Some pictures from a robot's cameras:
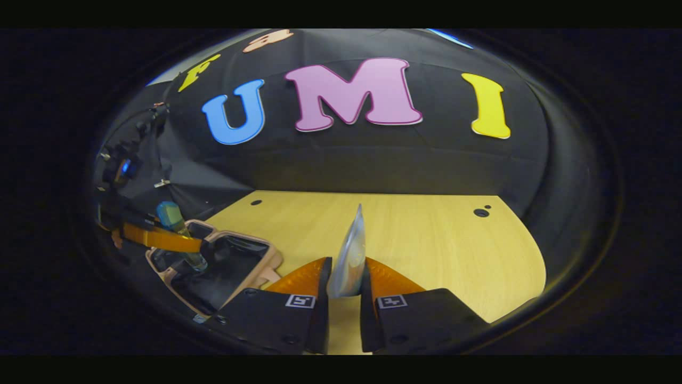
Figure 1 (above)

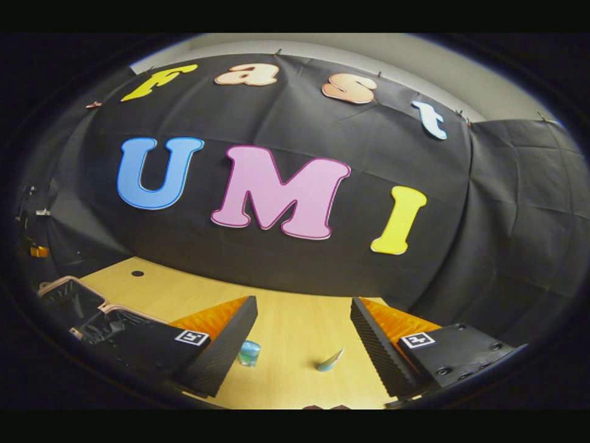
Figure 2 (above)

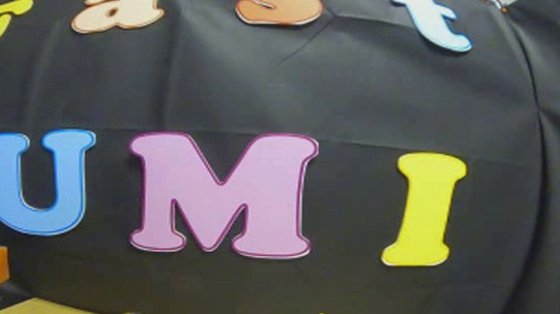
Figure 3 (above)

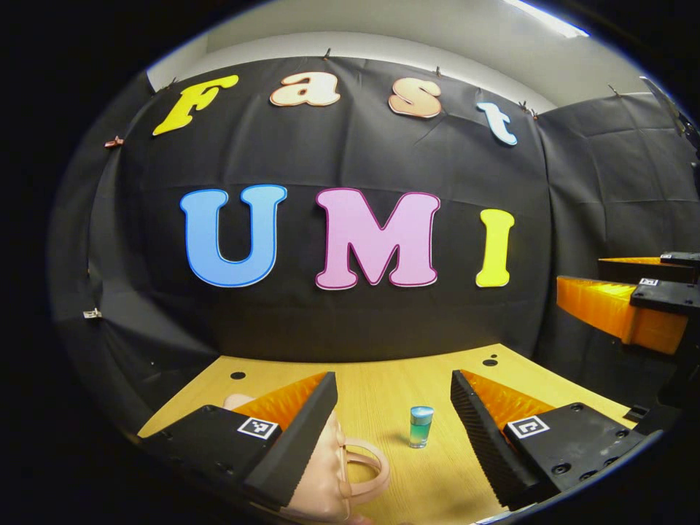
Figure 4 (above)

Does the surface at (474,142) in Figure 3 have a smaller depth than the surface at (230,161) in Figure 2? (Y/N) N.
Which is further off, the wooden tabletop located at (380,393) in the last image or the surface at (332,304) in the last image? The surface at (332,304) in the last image.
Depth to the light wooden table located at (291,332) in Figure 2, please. 17.9 inches.
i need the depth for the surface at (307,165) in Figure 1 22.6 inches.
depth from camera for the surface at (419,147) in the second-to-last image 24.6 inches.
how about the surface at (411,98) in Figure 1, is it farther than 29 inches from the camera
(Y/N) N.
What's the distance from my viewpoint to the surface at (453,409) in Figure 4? 17.1 inches.
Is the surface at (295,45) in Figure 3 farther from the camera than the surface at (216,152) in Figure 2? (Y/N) Y.
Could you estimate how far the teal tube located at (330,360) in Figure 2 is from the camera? 11.1 inches.
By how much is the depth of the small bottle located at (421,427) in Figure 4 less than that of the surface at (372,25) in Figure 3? 12.8 inches.
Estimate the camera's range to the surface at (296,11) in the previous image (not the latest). 24.6 inches.
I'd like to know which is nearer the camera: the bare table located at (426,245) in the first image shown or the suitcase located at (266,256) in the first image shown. The suitcase.
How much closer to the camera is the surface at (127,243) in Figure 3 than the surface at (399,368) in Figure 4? 3.8 inches.
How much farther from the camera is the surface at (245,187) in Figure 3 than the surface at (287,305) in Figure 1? 21.2 inches.
